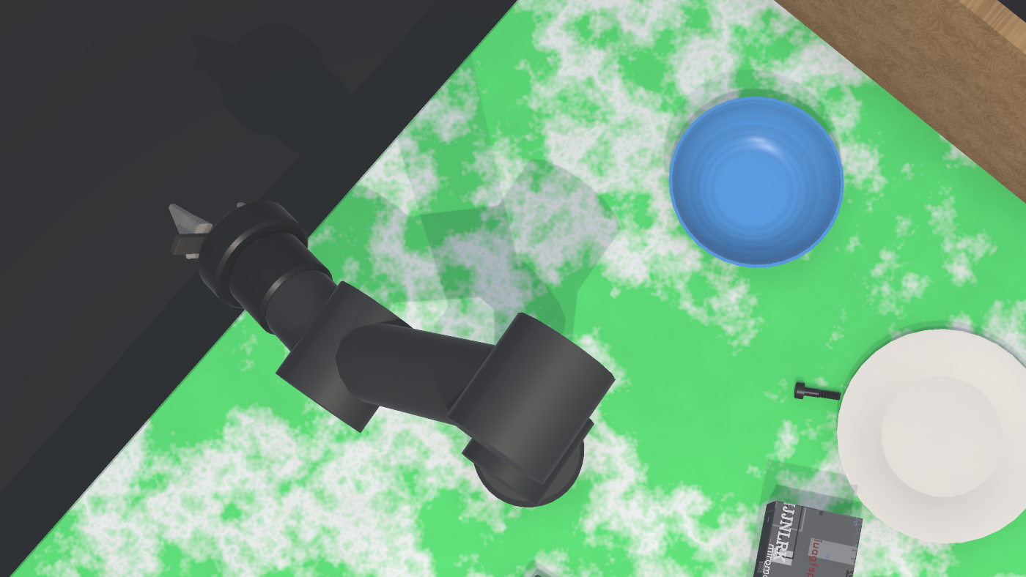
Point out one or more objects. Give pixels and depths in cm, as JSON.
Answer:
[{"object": "plate", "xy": [937, 436], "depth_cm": 183.1}]

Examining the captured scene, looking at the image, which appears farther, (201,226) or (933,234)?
(933,234)

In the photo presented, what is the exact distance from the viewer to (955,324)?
6.069 feet

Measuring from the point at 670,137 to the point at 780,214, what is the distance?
125 millimetres

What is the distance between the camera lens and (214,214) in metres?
2.634

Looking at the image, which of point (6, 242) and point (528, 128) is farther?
point (6, 242)

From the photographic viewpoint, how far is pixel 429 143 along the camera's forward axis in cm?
188.0

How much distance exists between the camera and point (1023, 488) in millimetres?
1814

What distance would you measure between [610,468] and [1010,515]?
361 millimetres

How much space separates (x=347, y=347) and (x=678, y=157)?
512 millimetres

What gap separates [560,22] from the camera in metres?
1.896

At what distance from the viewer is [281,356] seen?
6.073 ft

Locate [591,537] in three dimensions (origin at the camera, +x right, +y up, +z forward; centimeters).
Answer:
(7.1, -22.6, 182.4)

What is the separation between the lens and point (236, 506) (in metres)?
1.831

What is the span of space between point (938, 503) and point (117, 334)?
3.954 feet

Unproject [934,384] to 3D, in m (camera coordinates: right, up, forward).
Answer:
(0.385, -0.087, 1.838)

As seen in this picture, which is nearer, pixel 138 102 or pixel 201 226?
pixel 201 226

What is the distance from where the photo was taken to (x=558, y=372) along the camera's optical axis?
4.177 feet
